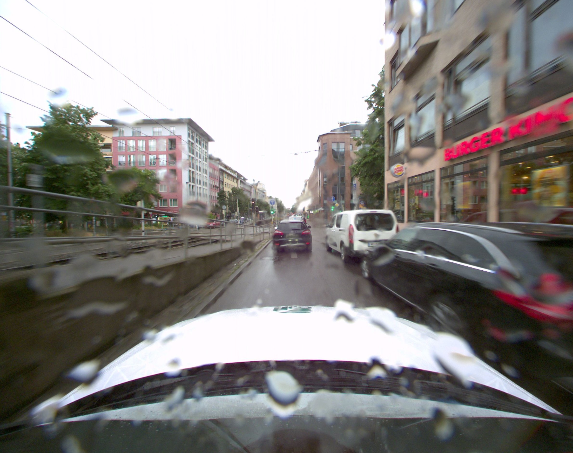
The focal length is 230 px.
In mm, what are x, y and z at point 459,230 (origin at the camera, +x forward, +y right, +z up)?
(2789, 2072, -48)

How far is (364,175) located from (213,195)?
46314 mm

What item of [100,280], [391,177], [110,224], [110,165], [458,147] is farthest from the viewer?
[110,165]

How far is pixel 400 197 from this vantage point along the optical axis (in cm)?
1224

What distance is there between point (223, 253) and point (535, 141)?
322 inches

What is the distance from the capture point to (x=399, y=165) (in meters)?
11.2

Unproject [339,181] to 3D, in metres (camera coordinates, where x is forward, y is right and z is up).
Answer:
(45.04, 10.14, 8.60)

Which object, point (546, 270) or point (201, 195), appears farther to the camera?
point (201, 195)

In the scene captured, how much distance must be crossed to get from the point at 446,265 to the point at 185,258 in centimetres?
434

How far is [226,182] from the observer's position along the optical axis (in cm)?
7461

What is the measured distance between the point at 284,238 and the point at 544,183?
7.81 metres

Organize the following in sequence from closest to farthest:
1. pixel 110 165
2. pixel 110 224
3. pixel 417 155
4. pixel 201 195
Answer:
pixel 110 224
pixel 417 155
pixel 110 165
pixel 201 195

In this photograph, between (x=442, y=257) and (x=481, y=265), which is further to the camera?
(x=442, y=257)

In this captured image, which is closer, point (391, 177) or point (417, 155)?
point (417, 155)

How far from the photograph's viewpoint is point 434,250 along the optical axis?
3.02 m

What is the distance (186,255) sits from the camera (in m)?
5.04

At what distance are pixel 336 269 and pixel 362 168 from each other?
22398 millimetres

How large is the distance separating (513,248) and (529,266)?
0.63ft

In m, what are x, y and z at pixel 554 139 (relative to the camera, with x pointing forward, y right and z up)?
(4.81, 5.64, 1.83)

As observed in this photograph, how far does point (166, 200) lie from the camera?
4680cm

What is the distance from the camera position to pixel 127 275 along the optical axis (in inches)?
115

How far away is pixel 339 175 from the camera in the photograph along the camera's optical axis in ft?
147

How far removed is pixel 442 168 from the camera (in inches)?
334
